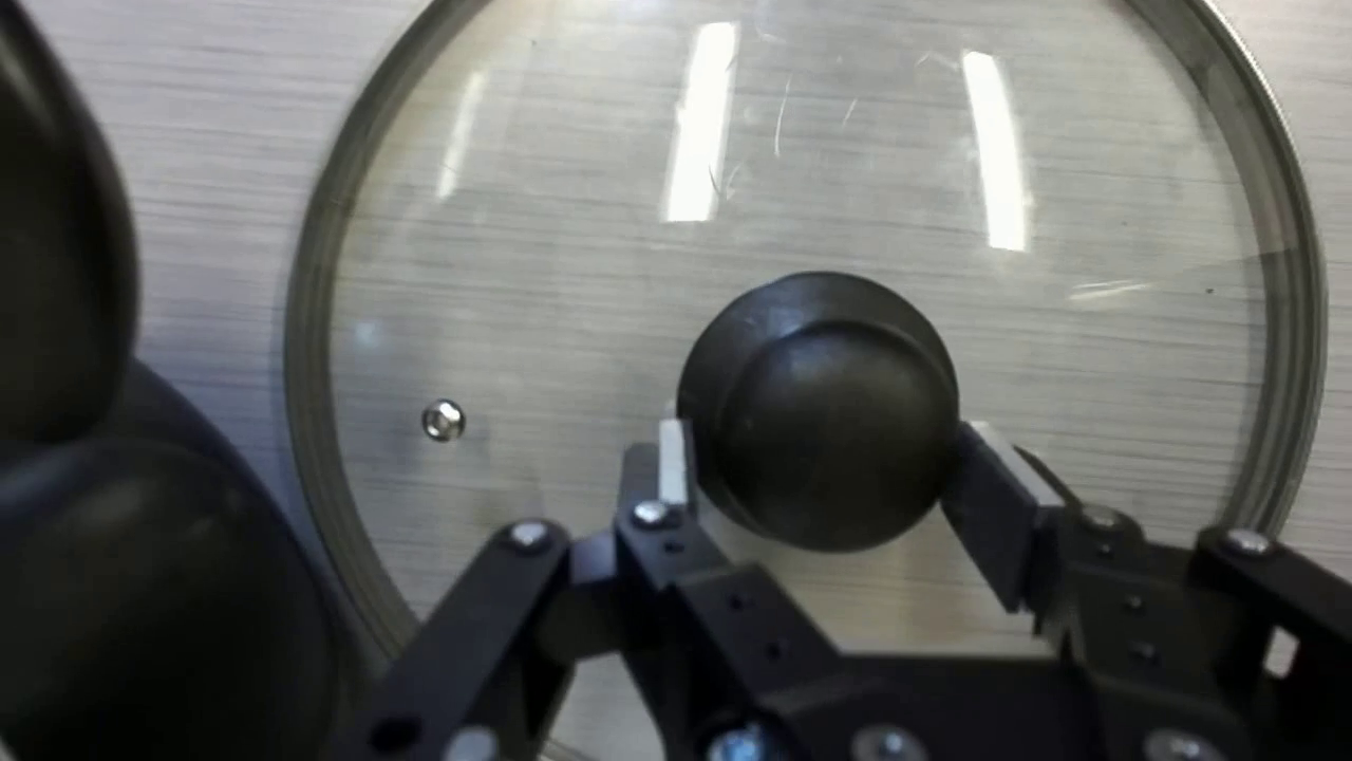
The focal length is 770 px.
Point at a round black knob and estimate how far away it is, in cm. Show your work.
Pixel: (819, 384)
Endpoints: (681, 382), (955, 437)
Size in the image = √((955 - 681)² + (437 - 382)²) = 279 px
Physical size ≈ 5.6 cm
Depth = focal length × physical size / size in the image = 770 × 5.6 / 279 = 15.5 cm
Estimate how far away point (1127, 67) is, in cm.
18.2
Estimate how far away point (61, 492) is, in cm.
13.4
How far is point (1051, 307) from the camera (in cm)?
19.2
